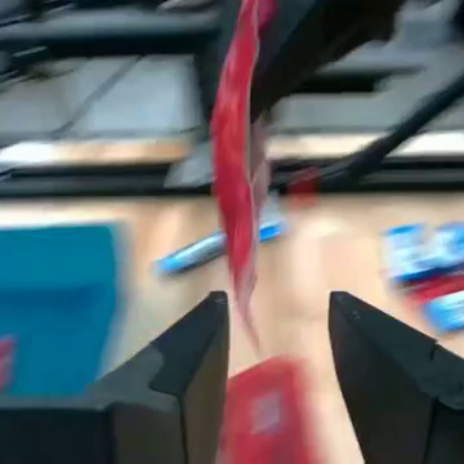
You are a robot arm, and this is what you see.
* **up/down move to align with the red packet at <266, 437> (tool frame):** 6 inches down
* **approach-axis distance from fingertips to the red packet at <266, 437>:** 5 inches
